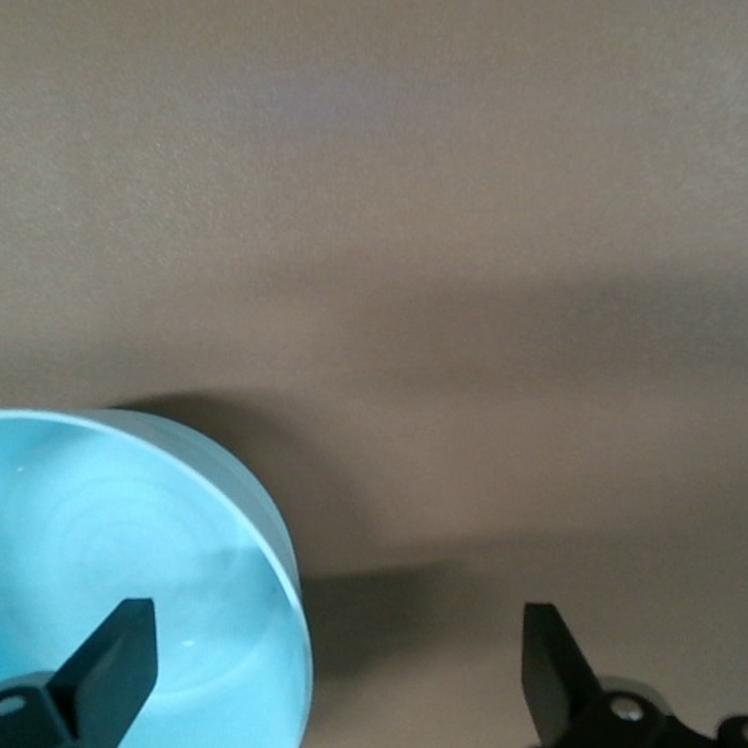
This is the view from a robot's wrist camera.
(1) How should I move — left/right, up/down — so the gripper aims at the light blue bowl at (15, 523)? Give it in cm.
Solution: 9.5 centimeters to the left and 2.0 centimeters up
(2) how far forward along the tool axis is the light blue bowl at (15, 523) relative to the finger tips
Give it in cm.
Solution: 1.7 centimeters
